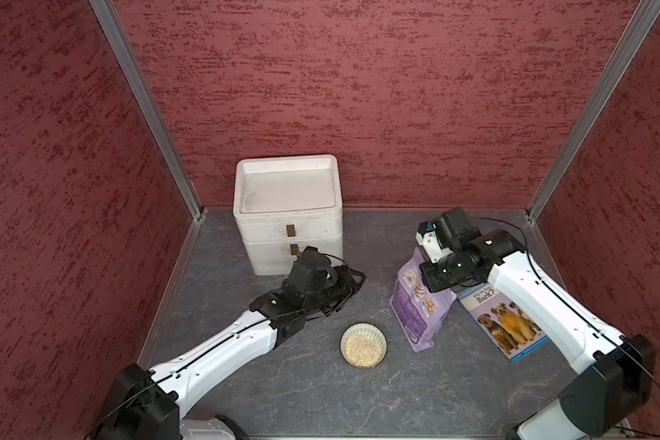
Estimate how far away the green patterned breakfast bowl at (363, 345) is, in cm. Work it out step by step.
Physical span ≈ 12.1 cm
Endpoints: (339, 345), (387, 345)
Apparent span = 387 - 339 = 48 px
Focal length ≈ 350 px
Distance = focal length · physical span / apparent span = 350 · 12.1 / 48 = 88.2 cm
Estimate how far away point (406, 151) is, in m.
1.084
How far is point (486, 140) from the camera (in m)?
1.048
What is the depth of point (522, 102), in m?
0.959
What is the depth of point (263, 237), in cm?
92.6
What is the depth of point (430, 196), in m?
1.232
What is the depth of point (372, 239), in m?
1.155
